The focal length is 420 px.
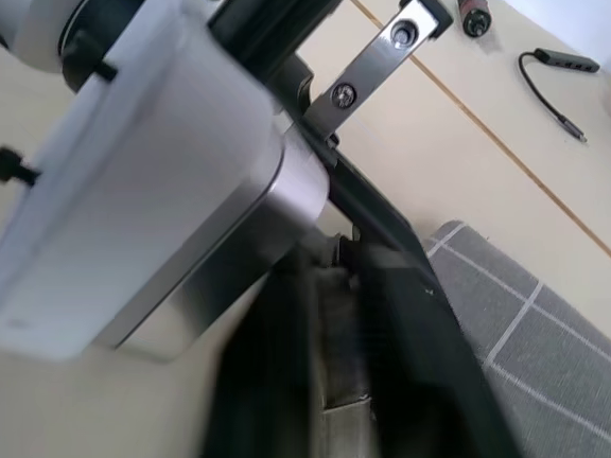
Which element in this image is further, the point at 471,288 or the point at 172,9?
the point at 471,288

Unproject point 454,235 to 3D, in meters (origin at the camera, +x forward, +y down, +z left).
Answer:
(0.186, 0.003, -0.066)

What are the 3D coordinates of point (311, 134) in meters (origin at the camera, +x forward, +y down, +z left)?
(0.108, -0.024, -0.002)

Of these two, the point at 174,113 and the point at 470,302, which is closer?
the point at 174,113

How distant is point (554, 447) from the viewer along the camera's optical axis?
0.130 meters

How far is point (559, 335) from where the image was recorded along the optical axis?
0.161 meters

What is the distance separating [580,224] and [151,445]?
274 millimetres

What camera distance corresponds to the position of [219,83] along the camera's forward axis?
6.8 centimetres

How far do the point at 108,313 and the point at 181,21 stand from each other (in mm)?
51

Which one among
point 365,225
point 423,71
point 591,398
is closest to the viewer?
point 365,225

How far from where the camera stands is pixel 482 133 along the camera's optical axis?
12.52 inches

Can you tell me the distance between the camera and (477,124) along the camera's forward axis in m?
0.326

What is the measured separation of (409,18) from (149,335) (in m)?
0.091

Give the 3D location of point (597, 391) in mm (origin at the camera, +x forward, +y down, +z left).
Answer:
(147, 58, -104)

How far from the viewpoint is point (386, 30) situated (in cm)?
10.2

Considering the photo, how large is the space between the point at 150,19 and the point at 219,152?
38 mm

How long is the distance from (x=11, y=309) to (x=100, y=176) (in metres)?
0.028

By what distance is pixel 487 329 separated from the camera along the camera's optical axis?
0.156 metres

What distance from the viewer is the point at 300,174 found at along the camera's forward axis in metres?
0.069

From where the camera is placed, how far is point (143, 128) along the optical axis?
6.3 cm

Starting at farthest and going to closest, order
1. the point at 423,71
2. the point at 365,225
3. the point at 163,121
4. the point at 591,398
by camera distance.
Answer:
the point at 423,71 > the point at 591,398 > the point at 365,225 > the point at 163,121

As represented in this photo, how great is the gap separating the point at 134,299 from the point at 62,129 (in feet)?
0.128

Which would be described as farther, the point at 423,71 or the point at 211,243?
the point at 423,71
